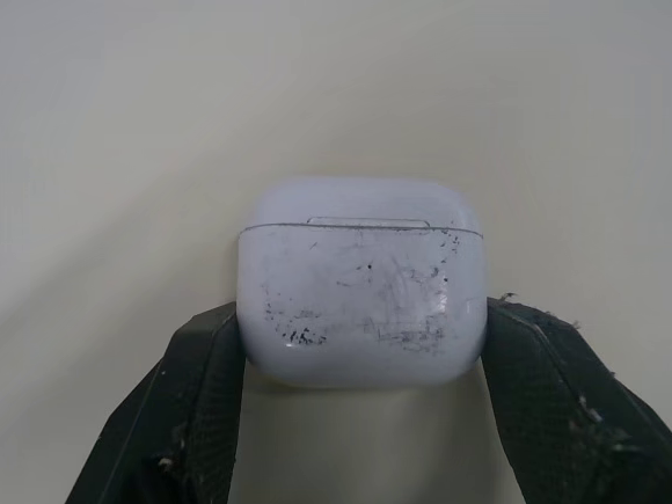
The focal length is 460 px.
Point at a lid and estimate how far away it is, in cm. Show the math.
Pixel: (309, 199)
Edges: (260, 201), (470, 206)
Apparent span = √((470 − 260)² + (206 − 201)²) = 210 px
True span ≈ 4.2 cm
Depth = focal length × true span ÷ apparent span = 460 × 4.2 ÷ 210 = 9.2 cm
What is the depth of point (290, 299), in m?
0.083
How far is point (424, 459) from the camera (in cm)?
9.5
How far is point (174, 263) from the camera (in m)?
0.109
